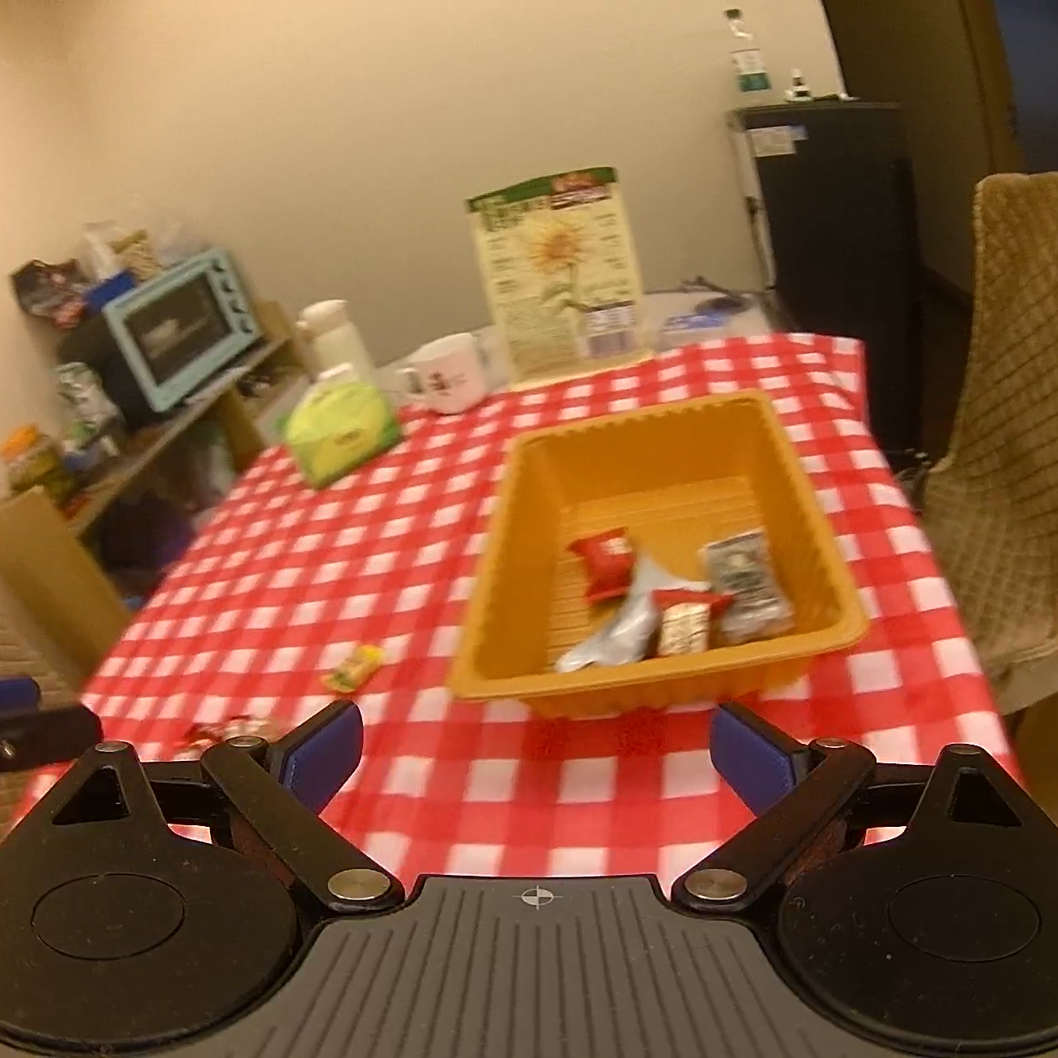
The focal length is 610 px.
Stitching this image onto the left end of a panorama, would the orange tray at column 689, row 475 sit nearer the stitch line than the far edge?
yes
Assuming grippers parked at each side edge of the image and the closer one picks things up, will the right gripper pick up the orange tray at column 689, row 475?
yes
